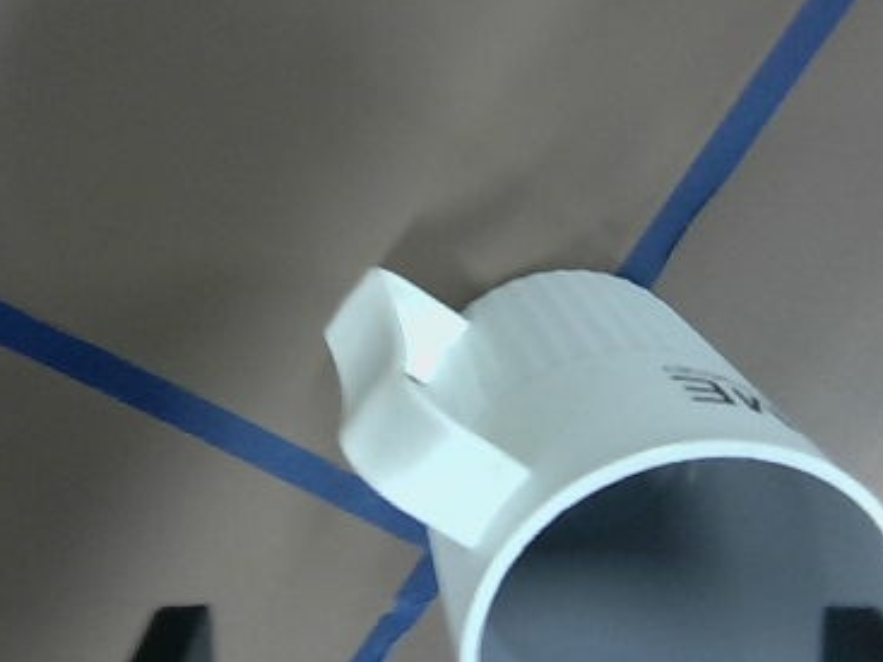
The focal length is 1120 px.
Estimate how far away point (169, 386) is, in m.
0.27
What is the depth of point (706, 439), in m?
0.18
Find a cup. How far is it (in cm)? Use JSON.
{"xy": [691, 619], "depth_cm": 25.0}
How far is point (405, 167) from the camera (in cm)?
26.1
